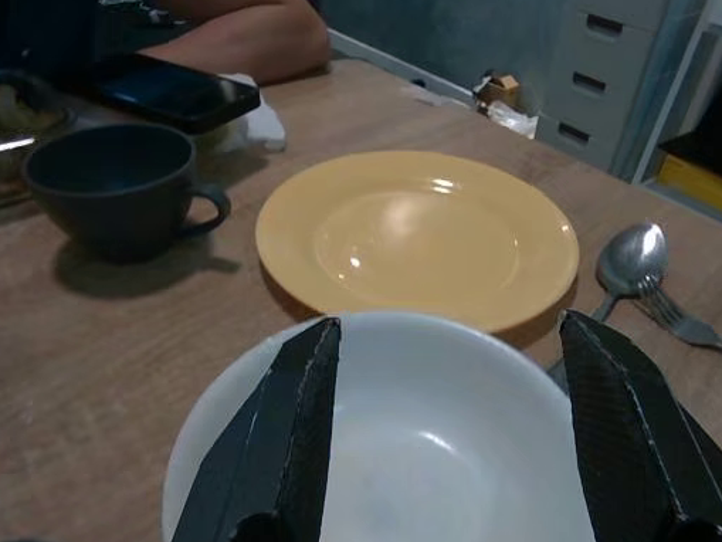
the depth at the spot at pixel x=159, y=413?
27.8 cm
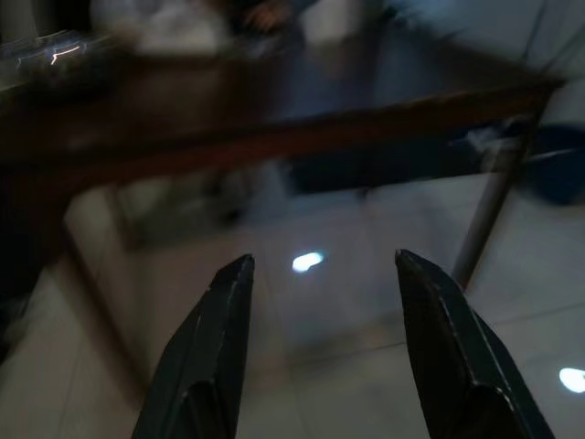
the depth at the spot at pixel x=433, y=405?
8.1 cm
